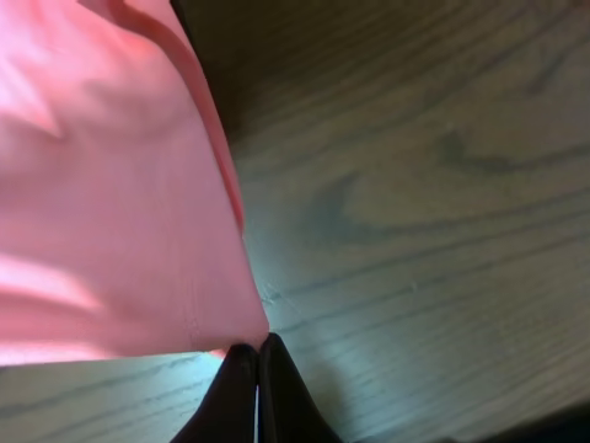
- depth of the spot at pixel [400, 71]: 206 millimeters
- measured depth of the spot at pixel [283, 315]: 230 millimeters
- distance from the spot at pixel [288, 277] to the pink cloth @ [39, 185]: 138 millimeters
